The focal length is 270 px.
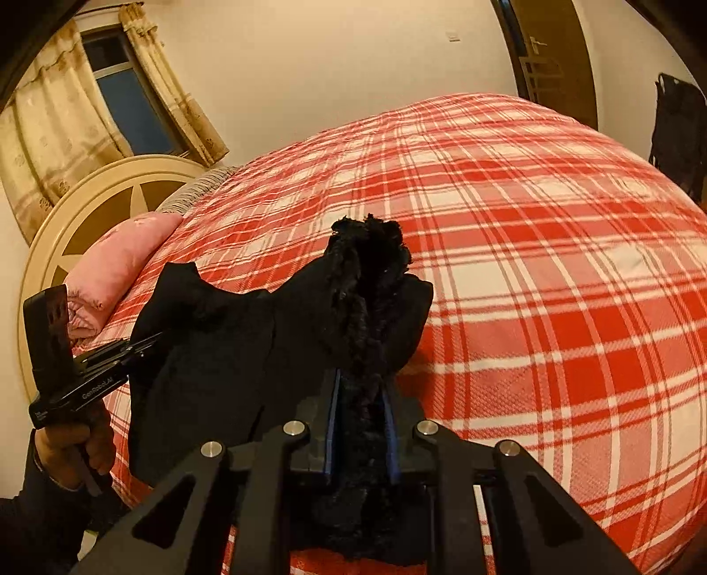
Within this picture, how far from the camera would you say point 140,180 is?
3.470 feet

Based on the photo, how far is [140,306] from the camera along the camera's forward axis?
20.33 inches

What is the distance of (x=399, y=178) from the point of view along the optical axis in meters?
0.420

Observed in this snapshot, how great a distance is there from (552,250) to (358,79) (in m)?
2.136

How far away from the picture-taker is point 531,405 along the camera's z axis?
14.1cm

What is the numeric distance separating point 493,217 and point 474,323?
6.15 inches

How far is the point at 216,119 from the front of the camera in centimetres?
165.7

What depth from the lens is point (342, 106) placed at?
1714 mm

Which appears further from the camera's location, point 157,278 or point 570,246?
point 157,278

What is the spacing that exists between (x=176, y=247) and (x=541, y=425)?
0.915 metres

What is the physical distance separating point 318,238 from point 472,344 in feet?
0.868

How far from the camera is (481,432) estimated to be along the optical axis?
145 mm

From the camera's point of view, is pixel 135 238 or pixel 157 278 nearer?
pixel 157 278

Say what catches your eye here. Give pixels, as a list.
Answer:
- pink pillow [119,261]
- round cream headboard [79,207]
- pants [366,274]

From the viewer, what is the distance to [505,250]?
9.29 inches

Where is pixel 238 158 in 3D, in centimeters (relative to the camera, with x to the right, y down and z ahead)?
(-97.9, -121.4, 186.3)

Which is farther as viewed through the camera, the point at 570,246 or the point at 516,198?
the point at 516,198

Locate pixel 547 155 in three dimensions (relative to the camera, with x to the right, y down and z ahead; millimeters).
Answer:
(344, -267, 342)
